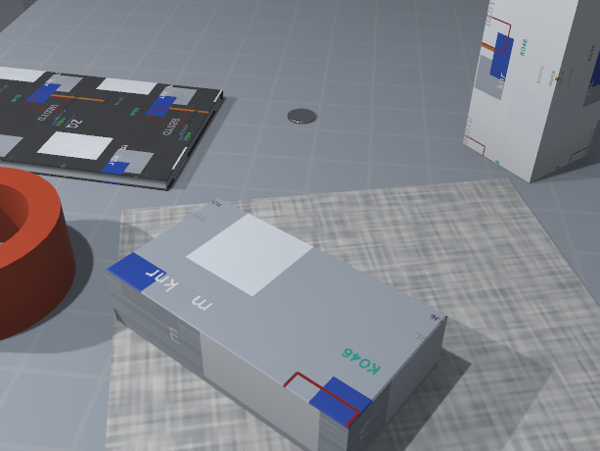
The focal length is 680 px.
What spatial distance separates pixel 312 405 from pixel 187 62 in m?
0.457

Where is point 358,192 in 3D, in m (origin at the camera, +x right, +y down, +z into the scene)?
(0.043, -0.024, 0.502)

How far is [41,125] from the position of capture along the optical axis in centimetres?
55.5

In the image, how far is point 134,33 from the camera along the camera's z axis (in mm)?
728

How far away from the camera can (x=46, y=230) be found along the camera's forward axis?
0.386 metres

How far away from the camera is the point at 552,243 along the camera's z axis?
459 mm

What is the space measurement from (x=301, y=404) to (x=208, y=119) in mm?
333

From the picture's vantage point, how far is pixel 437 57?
2.275ft

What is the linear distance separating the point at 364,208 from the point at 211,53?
0.964 ft

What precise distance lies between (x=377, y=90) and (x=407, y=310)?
0.329 meters

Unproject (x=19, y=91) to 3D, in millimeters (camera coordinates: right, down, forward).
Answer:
(-246, -117, 599)

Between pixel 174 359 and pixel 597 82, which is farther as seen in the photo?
pixel 597 82

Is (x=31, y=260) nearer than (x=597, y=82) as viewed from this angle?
Yes

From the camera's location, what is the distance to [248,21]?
761 mm

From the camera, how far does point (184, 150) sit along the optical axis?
0.528 m

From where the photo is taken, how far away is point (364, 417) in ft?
1.004

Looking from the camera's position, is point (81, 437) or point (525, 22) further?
point (525, 22)
